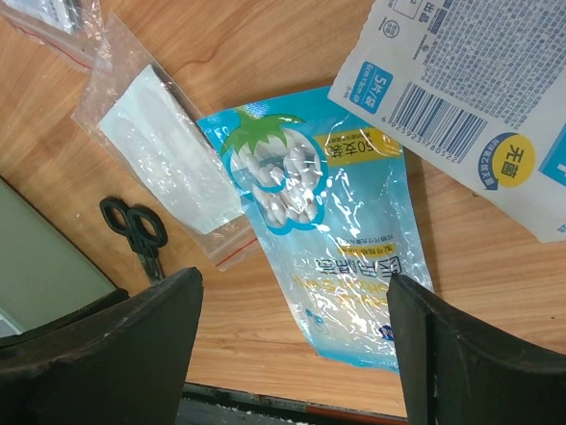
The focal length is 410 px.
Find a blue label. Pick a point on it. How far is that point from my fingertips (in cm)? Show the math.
Where the fingertips would meet: at (293, 279), depth ≈ 14.9 cm
Blue label: at (374, 77), depth ≈ 13.3 cm
Ahead = object depth − fingertip depth = 13.3 − 14.9 = -1.6 cm
Right of the fingertips ≈ 2.7 cm
Down from the fingertips ≈ -6.7 cm
Straight-line distance = √(ahead² + right² + down²) = √((-1.6)² + 2.7² + (-6.7)²) = 7.4 cm
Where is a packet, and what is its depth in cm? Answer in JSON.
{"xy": [312, 164], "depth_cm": 17.5}
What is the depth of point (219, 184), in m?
0.224
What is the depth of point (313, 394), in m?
0.321
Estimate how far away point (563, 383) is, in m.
0.045
